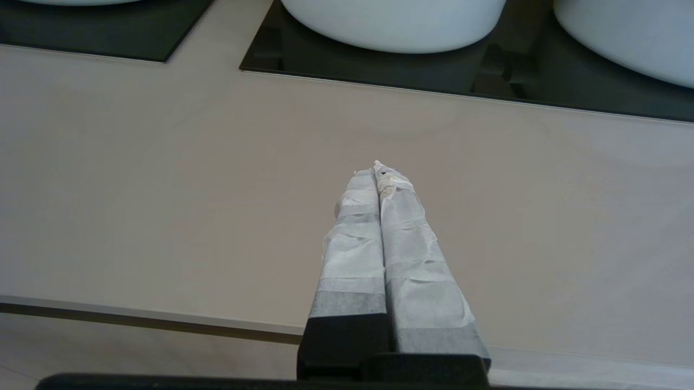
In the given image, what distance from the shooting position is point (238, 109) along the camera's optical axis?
0.34 meters

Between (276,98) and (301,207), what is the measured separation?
0.448 feet

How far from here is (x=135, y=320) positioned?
0.22 m

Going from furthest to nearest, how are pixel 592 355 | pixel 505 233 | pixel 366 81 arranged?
pixel 366 81, pixel 505 233, pixel 592 355

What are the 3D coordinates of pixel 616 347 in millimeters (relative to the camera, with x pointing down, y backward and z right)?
(97, -222, 171)

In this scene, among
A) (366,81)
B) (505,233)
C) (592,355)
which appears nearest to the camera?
(592,355)

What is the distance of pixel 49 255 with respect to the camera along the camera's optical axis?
0.24 metres

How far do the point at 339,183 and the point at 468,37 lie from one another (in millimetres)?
254

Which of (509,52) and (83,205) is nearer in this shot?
(83,205)

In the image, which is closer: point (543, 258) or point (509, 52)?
point (543, 258)

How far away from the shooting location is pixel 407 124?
0.34 m

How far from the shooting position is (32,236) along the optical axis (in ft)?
0.81

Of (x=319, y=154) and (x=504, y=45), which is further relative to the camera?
(x=504, y=45)

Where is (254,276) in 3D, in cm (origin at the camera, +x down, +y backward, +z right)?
(5.5, -23.8, -6.5)

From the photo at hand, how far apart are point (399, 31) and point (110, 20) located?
1.142 feet

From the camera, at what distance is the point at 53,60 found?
369 mm

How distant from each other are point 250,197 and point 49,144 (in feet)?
0.62

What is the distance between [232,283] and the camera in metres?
0.23

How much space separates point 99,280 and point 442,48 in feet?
1.30

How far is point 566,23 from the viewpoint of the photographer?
43.8 centimetres

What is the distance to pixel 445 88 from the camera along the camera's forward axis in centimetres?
37.2

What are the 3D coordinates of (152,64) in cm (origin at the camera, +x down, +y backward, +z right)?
(-14.4, -37.4, -21.3)

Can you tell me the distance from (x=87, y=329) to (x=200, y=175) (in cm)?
13.0
